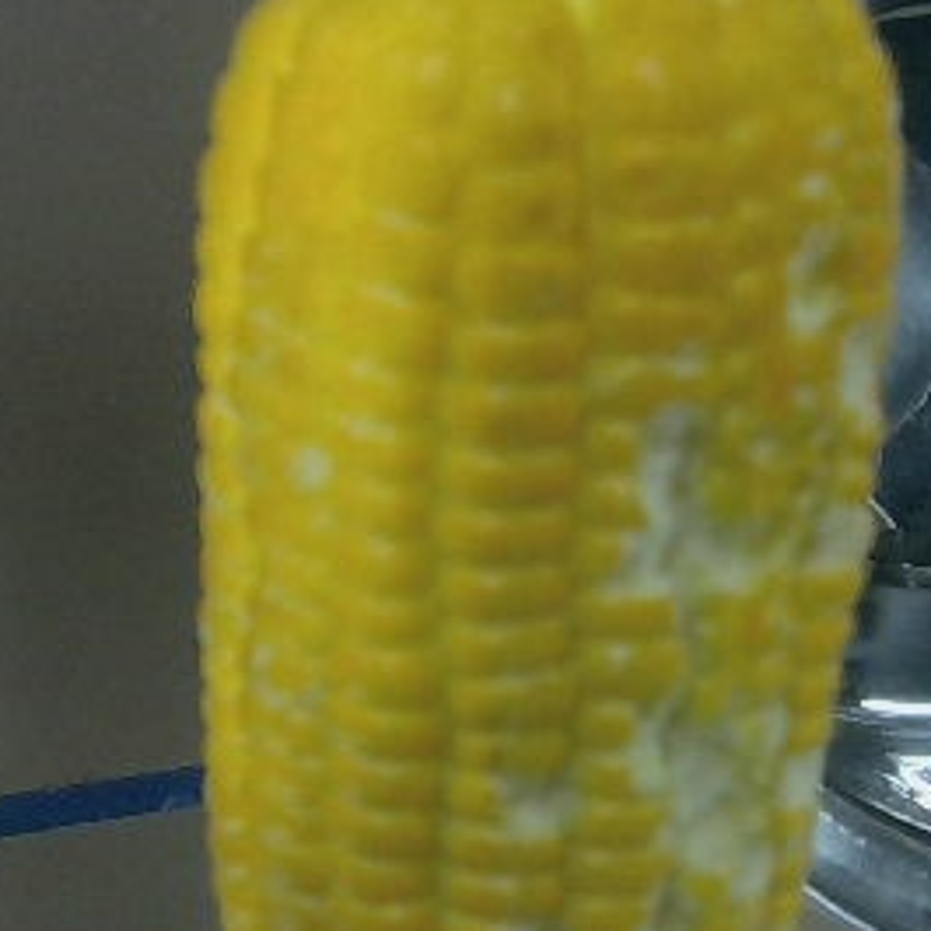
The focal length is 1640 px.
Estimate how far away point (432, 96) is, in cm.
10.4
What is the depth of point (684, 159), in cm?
10.5
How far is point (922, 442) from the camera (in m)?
0.378
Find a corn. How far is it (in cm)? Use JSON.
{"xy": [554, 194], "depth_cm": 10.4}
